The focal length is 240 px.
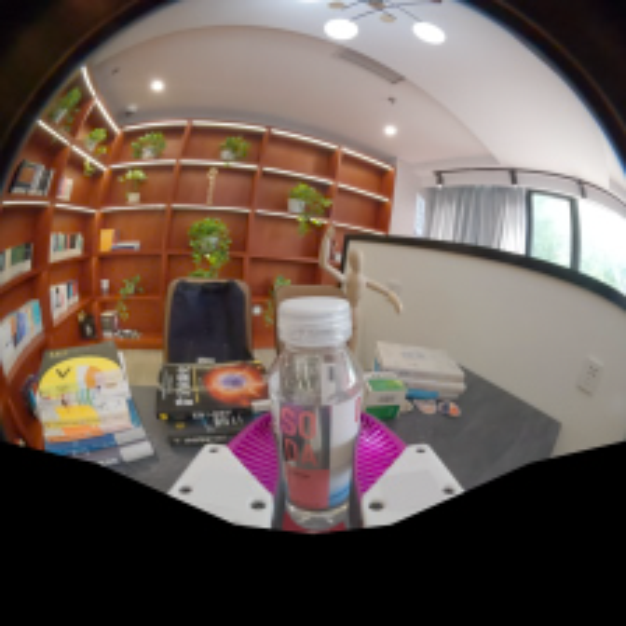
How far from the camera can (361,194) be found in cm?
264.0

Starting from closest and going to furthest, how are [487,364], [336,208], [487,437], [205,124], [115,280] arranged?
1. [487,437]
2. [487,364]
3. [205,124]
4. [115,280]
5. [336,208]

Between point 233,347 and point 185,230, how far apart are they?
1747mm

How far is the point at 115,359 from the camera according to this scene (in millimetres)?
318

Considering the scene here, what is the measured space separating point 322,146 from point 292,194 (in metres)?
0.777

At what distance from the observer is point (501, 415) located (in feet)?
1.486

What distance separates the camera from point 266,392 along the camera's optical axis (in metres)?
0.437

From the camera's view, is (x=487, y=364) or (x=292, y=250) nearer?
(x=487, y=364)

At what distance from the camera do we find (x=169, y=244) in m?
2.018

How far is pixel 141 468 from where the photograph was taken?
0.746ft

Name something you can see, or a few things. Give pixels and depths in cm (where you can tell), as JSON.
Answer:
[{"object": "dark chair", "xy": [205, 322], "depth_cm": 91.0}, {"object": "wooden bookshelf wall", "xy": [197, 210], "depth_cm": 203.7}, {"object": "window", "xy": [546, 224]}, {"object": "clear plastic water bottle", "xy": [319, 415]}, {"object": "colourful book", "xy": [85, 398]}, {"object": "grey tabletop", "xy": [504, 426], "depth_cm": 40.5}]

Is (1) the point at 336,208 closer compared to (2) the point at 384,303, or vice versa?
(2) the point at 384,303

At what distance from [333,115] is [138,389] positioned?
272.2 centimetres

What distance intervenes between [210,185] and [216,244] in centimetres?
59.4

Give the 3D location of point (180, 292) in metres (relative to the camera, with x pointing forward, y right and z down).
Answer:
(0.889, -0.548, -0.080)

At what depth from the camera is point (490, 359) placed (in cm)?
65.9

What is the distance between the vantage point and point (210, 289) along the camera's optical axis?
0.944m

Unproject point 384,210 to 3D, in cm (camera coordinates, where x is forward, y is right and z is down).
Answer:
(280.6, 87.7, -126.7)
